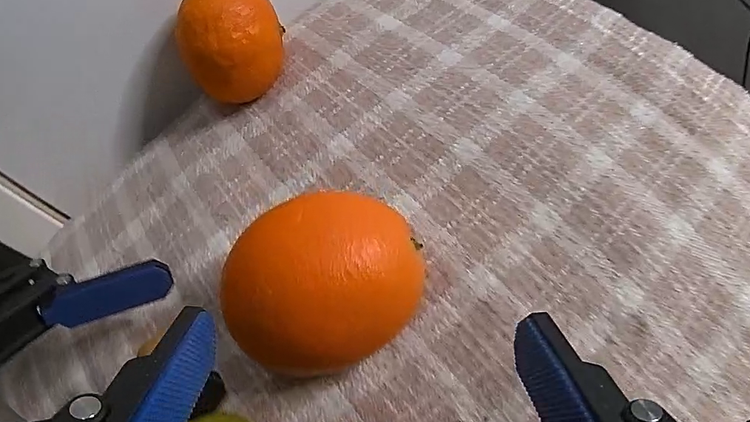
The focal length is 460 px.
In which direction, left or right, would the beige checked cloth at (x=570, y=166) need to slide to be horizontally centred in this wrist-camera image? Left.
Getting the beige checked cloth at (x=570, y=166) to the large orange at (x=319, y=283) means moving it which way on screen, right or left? Left.
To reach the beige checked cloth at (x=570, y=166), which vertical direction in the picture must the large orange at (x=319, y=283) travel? Up.
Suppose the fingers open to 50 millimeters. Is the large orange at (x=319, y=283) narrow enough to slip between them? No.
